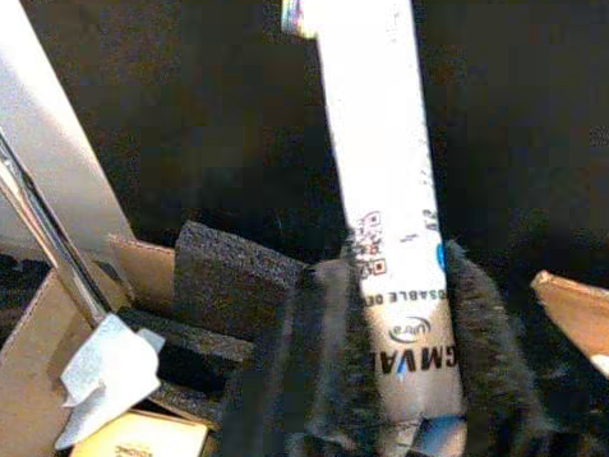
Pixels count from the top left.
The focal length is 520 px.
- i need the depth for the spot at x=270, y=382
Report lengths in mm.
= 70
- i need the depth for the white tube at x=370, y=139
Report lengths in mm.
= 93
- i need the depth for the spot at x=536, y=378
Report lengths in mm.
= 65
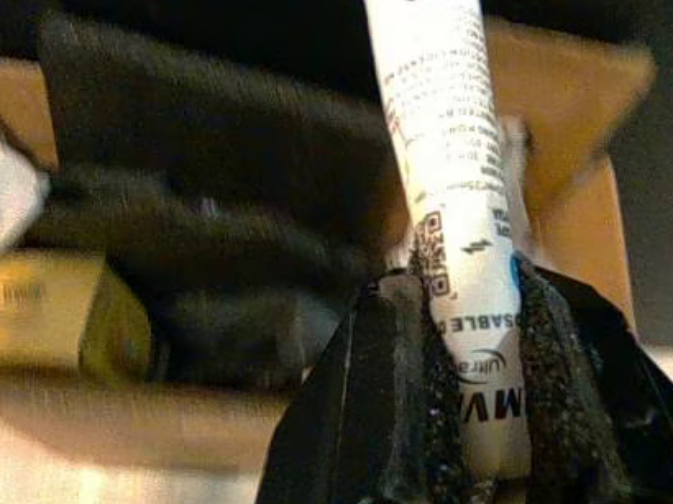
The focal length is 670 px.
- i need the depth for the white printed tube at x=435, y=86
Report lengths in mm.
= 101
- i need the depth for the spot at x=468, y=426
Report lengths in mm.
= 84
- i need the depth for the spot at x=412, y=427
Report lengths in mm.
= 65
